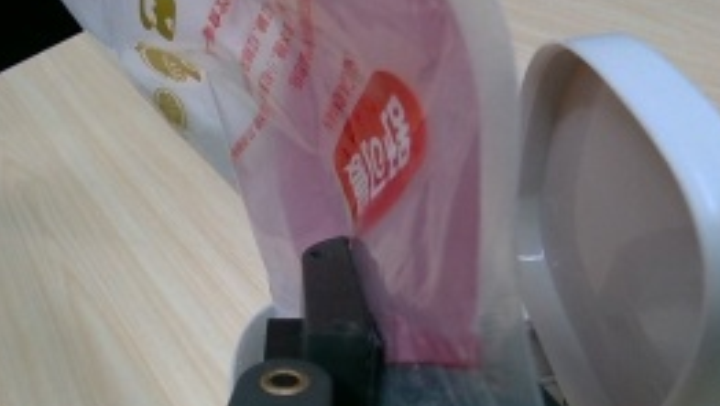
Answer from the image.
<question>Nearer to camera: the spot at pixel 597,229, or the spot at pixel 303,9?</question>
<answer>the spot at pixel 303,9</answer>
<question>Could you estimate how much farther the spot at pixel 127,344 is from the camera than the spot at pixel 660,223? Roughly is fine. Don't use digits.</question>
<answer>twenty centimetres</answer>
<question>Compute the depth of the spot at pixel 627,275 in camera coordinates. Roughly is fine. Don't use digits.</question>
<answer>twelve centimetres</answer>
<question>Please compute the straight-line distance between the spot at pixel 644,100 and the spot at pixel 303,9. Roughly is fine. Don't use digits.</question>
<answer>six centimetres</answer>
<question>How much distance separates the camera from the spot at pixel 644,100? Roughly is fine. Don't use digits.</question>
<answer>ten centimetres</answer>
